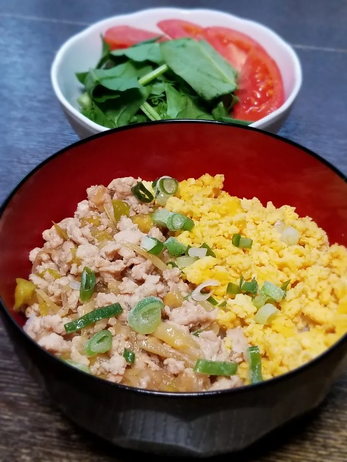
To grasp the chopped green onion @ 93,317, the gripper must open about 0.5 centimeters.
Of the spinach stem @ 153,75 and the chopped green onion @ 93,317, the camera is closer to the chopped green onion.
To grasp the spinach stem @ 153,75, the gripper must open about 0.4 centimeters.
